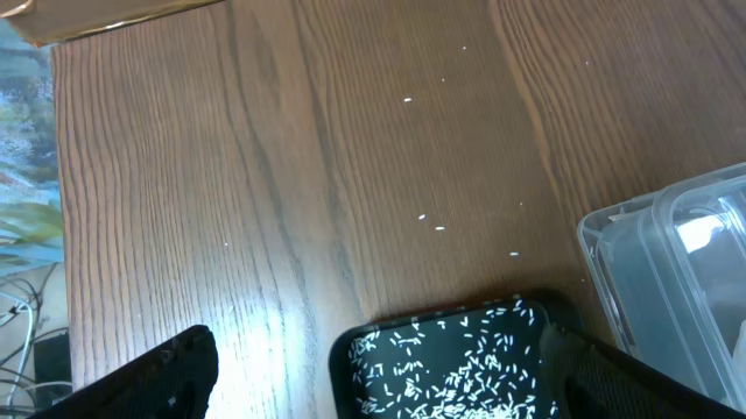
Which way should the end effector shift to line up with the black tray located at column 434, row 345, left or right? Format: JSON

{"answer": "right"}

For this image, determine the depth of the black tray located at column 434, row 345. [cm] Format: JSON

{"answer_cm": 31.1}

